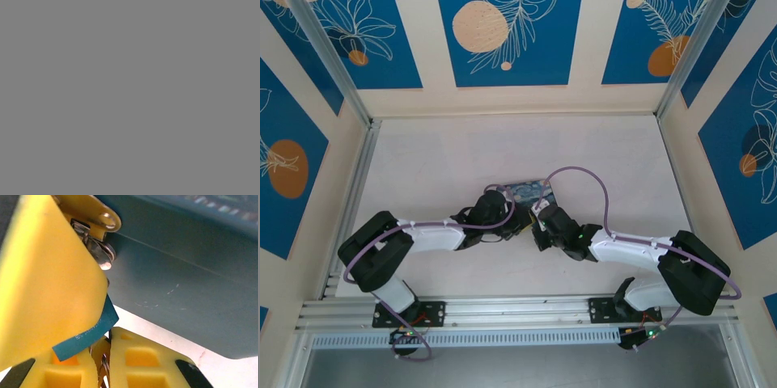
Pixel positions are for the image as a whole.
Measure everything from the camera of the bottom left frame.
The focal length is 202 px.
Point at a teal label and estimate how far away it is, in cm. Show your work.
Location: (88, 333)
Opposite edges: (59, 359), (113, 307)
Apparent size = √((113 - 59)² + (359 - 307)²) = 75 px
Actual size ≈ 2.3 cm
Distance = focal length · actual size / apparent size = 202 · 2.3 / 75 = 6.2 cm
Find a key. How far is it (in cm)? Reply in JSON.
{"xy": [102, 369], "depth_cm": 7.7}
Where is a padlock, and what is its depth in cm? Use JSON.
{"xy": [101, 252], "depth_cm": 7.1}
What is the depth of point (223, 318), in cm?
7.9
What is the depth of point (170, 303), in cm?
9.0
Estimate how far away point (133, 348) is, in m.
0.071
